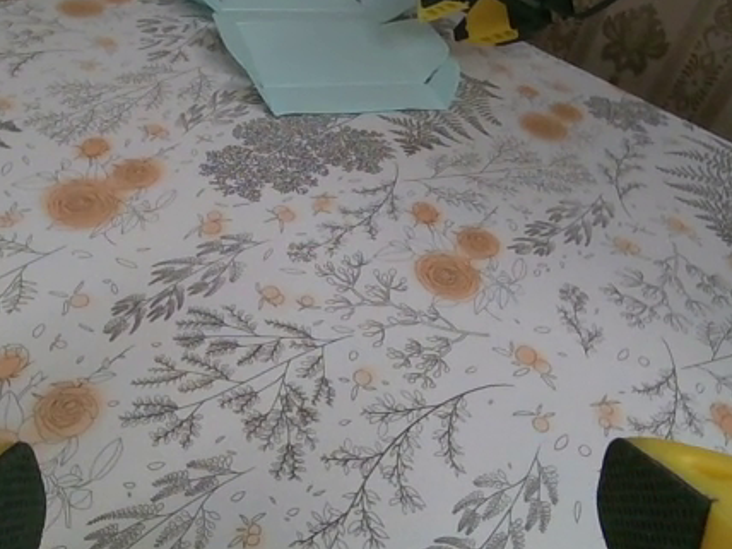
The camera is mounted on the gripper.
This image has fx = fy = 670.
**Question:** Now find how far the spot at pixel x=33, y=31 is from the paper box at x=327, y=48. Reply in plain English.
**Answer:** In the real scene, the paper box at x=327, y=48 and the spot at pixel x=33, y=31 are separated by 24.7 centimeters, point to point.

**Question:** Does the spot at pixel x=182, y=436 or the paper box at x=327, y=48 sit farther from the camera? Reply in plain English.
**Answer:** Looking at the spot at pixel x=182, y=436 and the paper box at x=327, y=48, the one further back is the paper box at x=327, y=48.

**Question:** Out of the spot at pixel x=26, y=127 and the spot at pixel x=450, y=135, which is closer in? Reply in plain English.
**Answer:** Between the spot at pixel x=26, y=127 and the spot at pixel x=450, y=135, the one closer to the camera is the spot at pixel x=26, y=127.

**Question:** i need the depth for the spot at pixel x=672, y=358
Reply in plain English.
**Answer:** Along the camera's viewing axis, the spot at pixel x=672, y=358 is 39.1 centimeters out.

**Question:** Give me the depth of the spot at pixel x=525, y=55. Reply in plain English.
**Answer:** The camera sees the spot at pixel x=525, y=55 at a depth of 64.8 centimeters.

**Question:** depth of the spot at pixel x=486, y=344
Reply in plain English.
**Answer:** From the viewpoint of this photo, the spot at pixel x=486, y=344 is 36.9 centimeters away.

